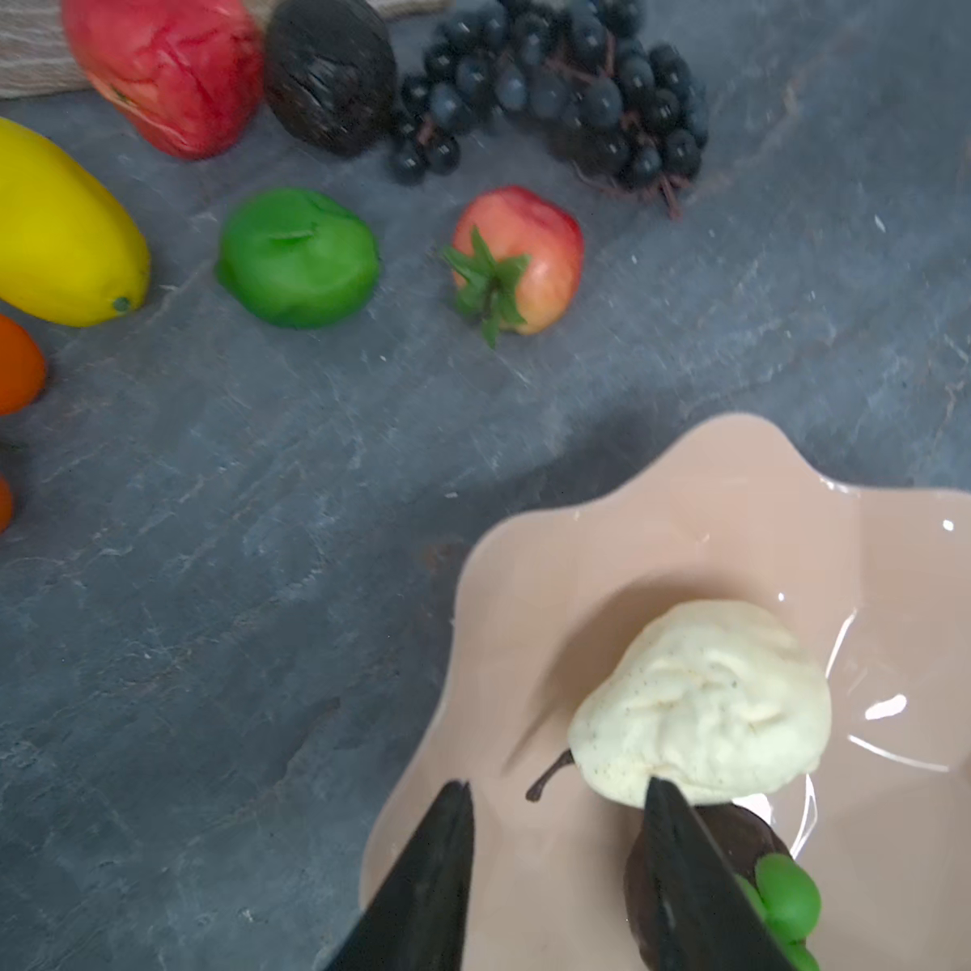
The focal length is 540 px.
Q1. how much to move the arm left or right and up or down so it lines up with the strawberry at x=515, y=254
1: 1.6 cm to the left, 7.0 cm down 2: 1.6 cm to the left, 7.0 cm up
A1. 2

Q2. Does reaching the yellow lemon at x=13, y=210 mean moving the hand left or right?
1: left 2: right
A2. 1

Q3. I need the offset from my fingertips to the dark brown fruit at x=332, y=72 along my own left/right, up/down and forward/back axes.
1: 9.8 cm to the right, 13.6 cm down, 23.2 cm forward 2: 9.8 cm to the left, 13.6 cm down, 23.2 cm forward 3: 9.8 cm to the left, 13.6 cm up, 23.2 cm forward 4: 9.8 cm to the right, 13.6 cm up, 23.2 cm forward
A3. 3

